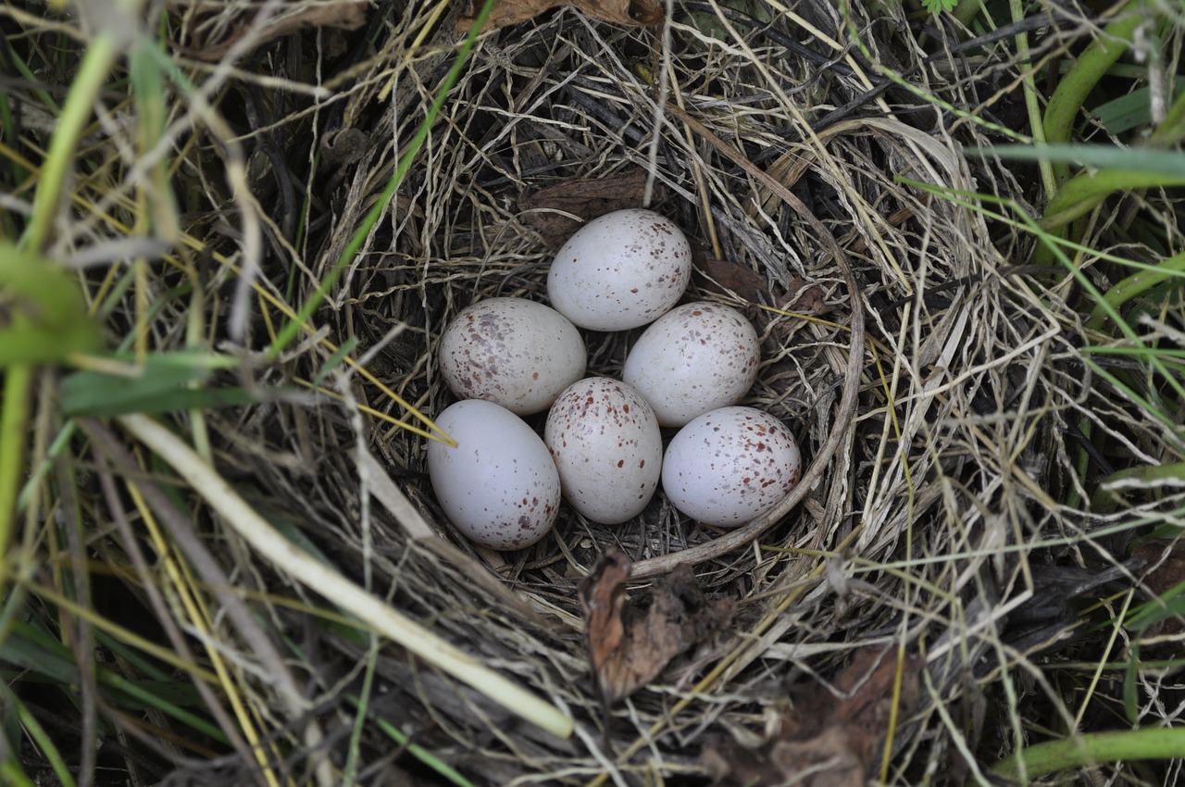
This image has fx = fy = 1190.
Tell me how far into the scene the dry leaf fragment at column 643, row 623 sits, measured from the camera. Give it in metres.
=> 0.121 metres.
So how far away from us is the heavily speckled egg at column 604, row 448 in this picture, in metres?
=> 0.147 metres.
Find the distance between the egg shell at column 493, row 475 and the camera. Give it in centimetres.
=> 14.1 centimetres.
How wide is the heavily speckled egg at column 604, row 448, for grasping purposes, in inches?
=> 0.5 inches.
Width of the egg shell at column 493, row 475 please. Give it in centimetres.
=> 1.4 centimetres.
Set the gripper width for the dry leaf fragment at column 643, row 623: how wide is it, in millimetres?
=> 15 millimetres.
